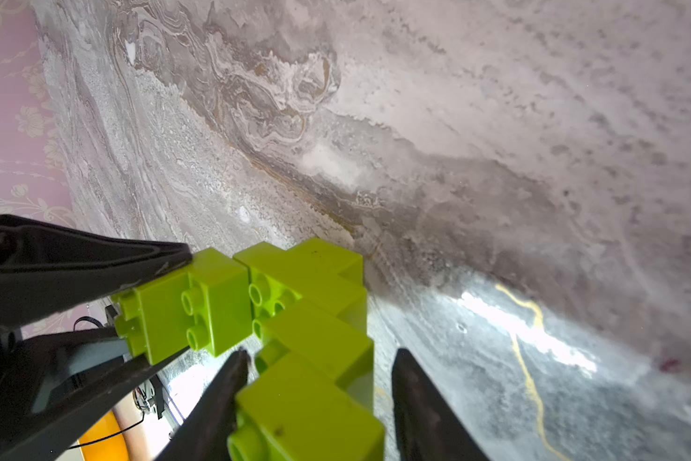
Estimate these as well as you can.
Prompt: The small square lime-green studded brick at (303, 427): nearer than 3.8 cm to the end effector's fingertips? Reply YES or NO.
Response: YES

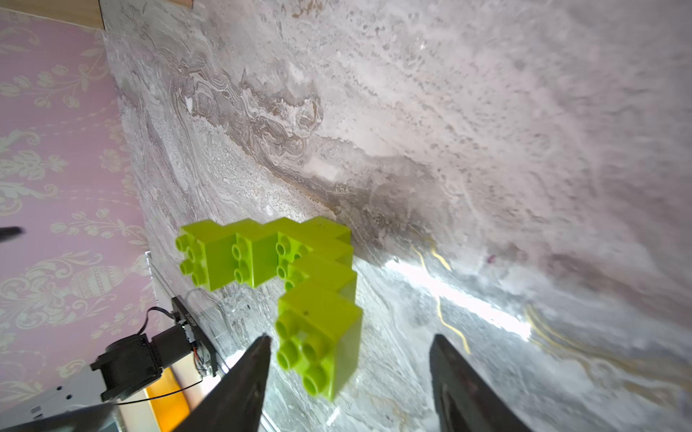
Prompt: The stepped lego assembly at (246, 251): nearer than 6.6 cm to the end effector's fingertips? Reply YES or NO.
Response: NO

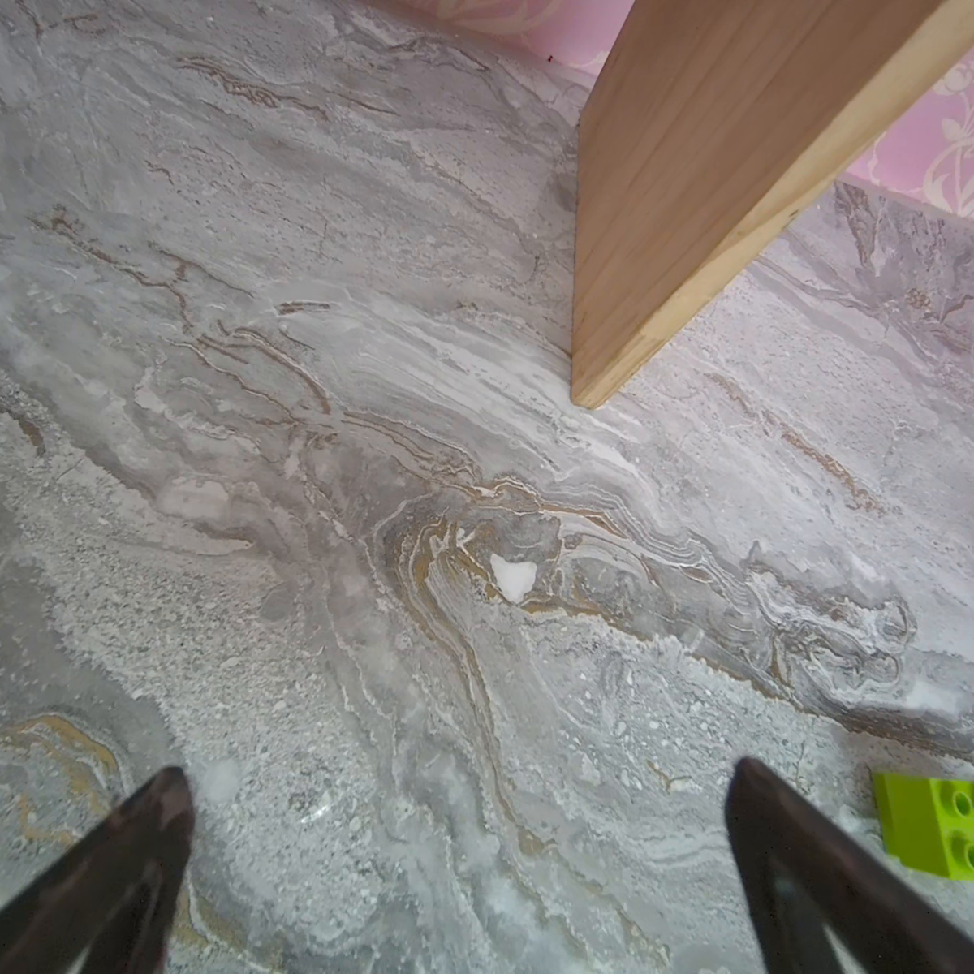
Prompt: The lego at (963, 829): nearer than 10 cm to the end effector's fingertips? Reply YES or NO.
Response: NO

